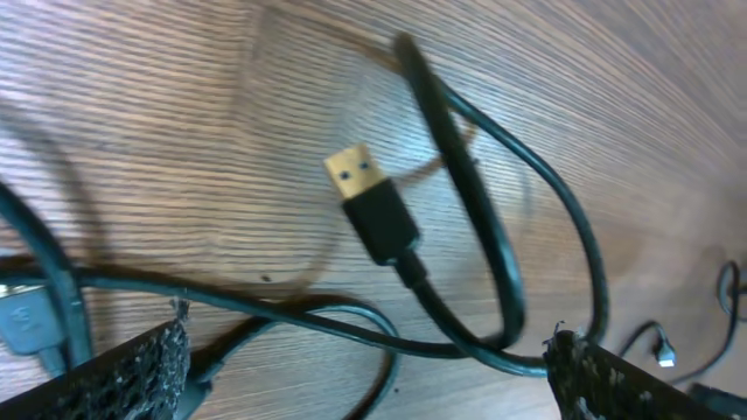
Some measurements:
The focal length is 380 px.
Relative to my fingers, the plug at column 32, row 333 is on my left.
